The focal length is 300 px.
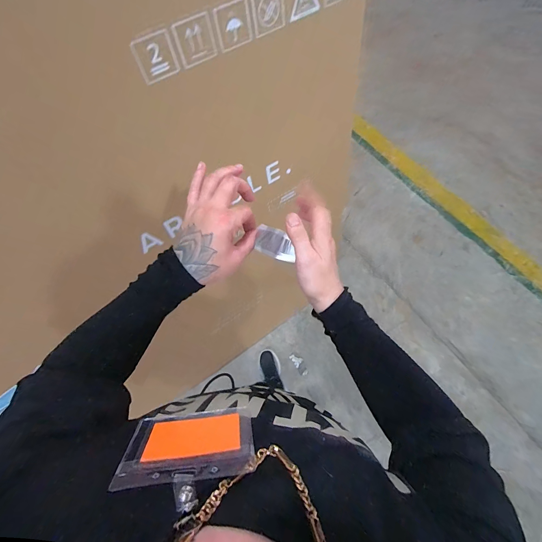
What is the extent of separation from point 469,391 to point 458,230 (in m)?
0.917

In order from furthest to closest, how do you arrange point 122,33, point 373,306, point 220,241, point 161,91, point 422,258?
point 422,258 > point 373,306 > point 161,91 > point 122,33 > point 220,241

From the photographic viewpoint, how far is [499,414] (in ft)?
4.158

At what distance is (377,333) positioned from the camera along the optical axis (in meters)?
0.377

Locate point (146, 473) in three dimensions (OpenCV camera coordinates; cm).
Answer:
(-8.9, 14.5, 21.6)

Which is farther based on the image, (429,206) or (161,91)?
(429,206)

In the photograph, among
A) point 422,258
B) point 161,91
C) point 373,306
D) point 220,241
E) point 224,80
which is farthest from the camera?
point 422,258

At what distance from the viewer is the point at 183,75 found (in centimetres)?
62.2

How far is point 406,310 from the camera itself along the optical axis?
1.551 meters

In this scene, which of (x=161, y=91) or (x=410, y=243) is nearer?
(x=161, y=91)

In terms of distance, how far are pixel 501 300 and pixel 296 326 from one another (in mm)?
1038

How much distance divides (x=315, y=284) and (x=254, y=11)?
0.497 metres

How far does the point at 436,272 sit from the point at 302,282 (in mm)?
1526

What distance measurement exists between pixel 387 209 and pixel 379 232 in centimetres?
16.2

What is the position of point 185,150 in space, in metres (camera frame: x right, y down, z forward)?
(-0.199, -0.278, 0.703)

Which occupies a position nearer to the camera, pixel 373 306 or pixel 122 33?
pixel 122 33

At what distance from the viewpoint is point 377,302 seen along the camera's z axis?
1.483m

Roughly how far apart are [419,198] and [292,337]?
1.139 meters

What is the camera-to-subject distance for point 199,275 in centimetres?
33.3

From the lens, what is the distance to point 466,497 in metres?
0.277

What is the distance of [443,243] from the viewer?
1.681 metres

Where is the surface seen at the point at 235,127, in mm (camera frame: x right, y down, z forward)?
(-86, -353, 746)

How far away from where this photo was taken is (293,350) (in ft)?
4.868
